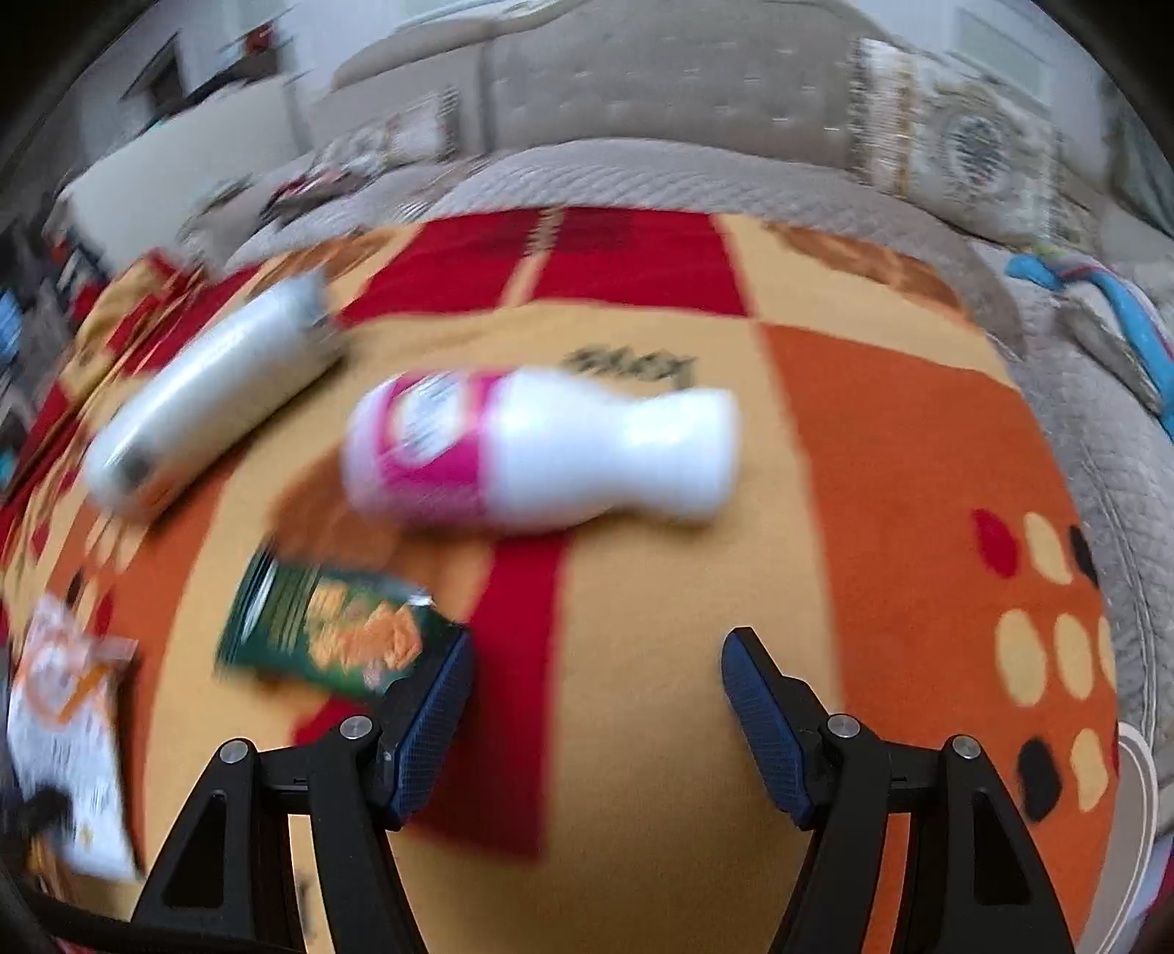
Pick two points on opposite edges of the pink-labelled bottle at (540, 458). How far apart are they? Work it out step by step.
Real span ≈ 5.0 cm
Edge pixels: (540, 368), (540, 532)
Span in the image = 532 - 368 = 164 px
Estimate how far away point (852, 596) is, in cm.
12.9
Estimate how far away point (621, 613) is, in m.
0.13
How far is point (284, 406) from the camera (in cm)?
20.6
